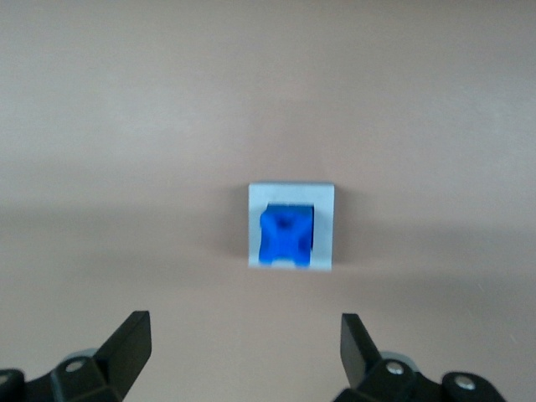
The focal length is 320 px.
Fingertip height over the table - 273 millimetres
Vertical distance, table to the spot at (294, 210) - 77 millimetres
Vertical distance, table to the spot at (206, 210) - 0 millimetres
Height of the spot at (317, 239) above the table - 69 millimetres
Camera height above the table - 419 millimetres
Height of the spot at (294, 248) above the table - 83 millimetres
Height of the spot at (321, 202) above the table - 72 millimetres
